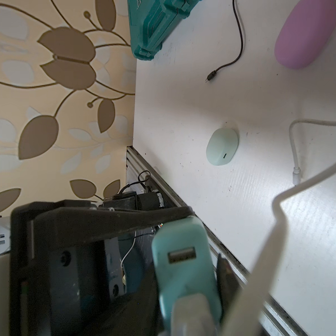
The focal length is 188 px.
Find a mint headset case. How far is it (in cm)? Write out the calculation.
Pixel: (222, 147)
Opposite edges: (213, 165), (231, 127)
Apparent span = √((231 − 213)² + (165 − 127)²) = 42 px
True span ≈ 6.2 cm
Distance = focal length × true span / apparent span = 188 × 6.2 / 42 = 27.8 cm
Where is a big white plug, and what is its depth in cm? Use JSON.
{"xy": [189, 314], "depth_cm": 6.9}
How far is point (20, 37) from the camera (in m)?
0.480
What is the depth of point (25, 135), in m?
0.556
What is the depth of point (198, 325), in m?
0.065
